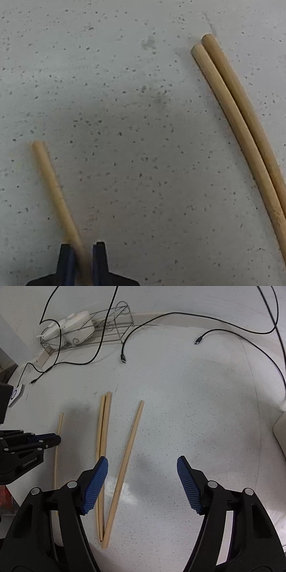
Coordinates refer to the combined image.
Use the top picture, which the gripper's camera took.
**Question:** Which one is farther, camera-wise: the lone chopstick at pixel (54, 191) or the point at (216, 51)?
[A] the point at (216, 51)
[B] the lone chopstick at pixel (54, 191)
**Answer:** [A]

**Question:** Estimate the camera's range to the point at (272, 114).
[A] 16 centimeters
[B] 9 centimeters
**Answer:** [A]

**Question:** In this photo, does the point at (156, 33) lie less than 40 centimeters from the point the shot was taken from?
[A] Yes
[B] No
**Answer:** [A]

